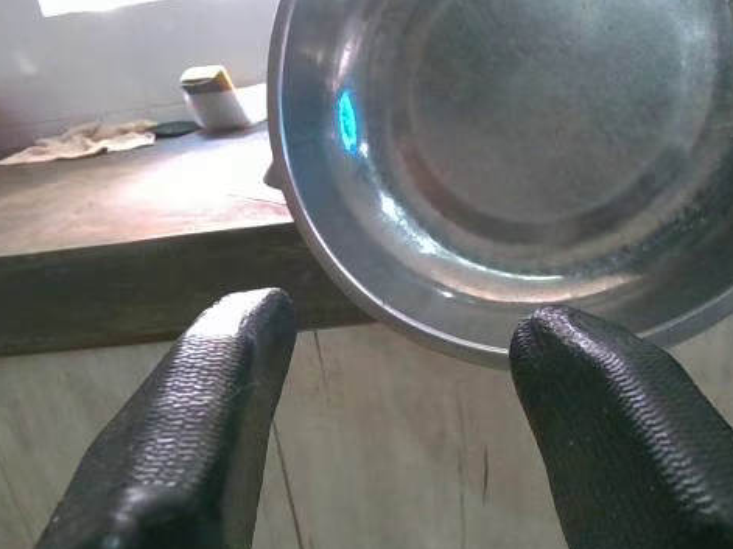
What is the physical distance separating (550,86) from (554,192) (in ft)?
0.13

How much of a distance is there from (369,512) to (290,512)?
0.08m

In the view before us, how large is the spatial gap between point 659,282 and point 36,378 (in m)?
0.52

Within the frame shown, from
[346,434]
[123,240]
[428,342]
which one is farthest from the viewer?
[346,434]

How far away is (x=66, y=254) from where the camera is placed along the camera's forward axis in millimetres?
470

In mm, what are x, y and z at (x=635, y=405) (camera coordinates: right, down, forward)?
(30, 14, 70)

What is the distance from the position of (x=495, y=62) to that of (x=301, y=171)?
85 mm

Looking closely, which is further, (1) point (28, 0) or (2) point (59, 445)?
(1) point (28, 0)

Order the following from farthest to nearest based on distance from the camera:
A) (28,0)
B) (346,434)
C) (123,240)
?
1. (28,0)
2. (346,434)
3. (123,240)

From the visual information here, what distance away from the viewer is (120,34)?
0.97 metres

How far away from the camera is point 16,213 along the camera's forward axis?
1.976 ft

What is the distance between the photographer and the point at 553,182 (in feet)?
0.78

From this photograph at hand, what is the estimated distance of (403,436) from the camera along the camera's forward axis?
1.842 ft

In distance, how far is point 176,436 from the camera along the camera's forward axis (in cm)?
6.2

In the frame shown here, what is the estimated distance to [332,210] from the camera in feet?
0.81

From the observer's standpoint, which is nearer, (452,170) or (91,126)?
(452,170)

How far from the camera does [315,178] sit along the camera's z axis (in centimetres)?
24.7

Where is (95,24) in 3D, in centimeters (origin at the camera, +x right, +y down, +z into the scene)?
(-42.2, -39.0, 96.5)

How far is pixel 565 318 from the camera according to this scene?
3.70 inches

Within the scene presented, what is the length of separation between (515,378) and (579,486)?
1.13 inches

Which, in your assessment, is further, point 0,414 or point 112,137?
point 112,137

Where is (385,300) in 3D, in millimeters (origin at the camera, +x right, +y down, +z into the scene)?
(7, 9, 229)

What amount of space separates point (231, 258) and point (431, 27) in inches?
10.60
